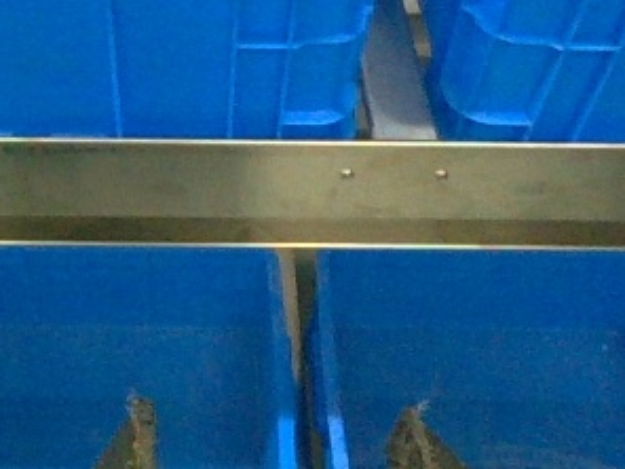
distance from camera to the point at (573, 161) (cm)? It's roughly 50.2 centimeters from the lens.
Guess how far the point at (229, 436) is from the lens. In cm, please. Its depth is about 92.1 centimeters.
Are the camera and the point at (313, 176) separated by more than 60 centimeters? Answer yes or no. no
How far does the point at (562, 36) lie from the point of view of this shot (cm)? 44.6 centimeters from the camera.
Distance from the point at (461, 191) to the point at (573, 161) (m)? ~0.063 meters
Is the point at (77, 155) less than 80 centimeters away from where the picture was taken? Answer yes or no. yes
